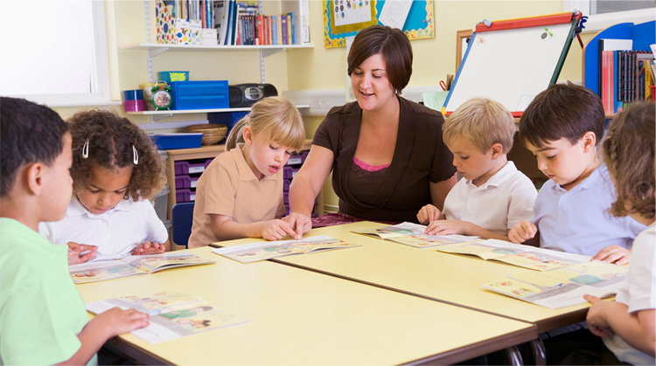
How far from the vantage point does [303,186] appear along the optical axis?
2.44 meters

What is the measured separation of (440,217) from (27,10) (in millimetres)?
3012

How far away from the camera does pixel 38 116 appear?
115 centimetres

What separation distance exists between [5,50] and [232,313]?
3358 mm

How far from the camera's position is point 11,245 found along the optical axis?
1062mm

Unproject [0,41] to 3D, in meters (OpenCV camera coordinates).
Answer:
(-1.90, -0.82, 3.93)

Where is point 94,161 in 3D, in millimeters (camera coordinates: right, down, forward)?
(-597, -56, 1724)

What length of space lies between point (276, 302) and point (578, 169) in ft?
3.12

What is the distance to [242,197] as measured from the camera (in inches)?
90.0

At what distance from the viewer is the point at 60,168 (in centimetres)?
117

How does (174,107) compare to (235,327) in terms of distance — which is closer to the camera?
(235,327)

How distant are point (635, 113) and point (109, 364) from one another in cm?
110

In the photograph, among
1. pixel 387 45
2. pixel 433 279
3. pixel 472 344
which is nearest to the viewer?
pixel 472 344

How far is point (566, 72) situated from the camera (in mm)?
3244

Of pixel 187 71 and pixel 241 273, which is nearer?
pixel 241 273

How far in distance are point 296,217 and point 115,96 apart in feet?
8.42

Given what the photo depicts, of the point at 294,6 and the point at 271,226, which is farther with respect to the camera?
the point at 294,6

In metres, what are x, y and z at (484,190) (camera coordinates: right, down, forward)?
(0.49, 0.02, 2.10)

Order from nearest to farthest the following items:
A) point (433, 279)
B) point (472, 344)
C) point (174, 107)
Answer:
point (472, 344), point (433, 279), point (174, 107)

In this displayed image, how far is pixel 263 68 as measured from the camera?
4.93m

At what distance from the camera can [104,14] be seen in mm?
4227

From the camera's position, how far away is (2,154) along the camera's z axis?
42.6 inches

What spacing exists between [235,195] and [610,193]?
1.19 metres
